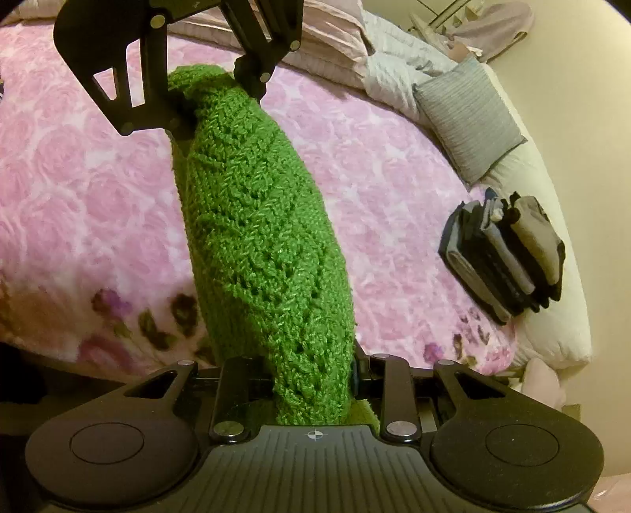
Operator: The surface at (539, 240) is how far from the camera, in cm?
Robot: 56.6 cm
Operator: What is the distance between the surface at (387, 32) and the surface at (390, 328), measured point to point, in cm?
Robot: 115.0 cm
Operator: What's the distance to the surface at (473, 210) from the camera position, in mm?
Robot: 740 mm
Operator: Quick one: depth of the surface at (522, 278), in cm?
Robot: 61.8 cm
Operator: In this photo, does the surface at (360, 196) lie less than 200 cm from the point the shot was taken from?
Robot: Yes
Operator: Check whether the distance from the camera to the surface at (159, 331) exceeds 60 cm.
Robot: No
